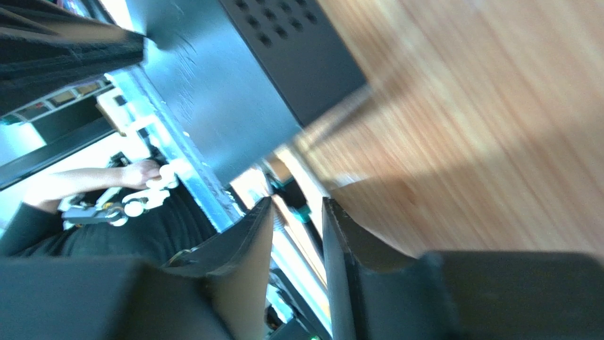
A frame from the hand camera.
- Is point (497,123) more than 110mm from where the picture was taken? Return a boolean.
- false
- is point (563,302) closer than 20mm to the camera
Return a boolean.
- false
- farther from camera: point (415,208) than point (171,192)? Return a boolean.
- false
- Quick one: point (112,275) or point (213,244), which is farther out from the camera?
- point (213,244)
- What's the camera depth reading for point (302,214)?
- 166mm
